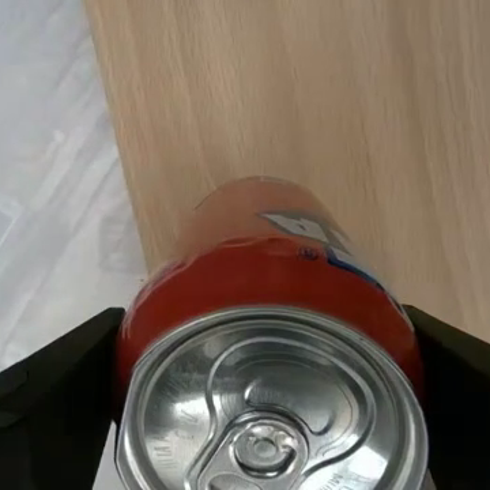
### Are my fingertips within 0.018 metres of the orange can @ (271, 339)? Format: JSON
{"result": false}

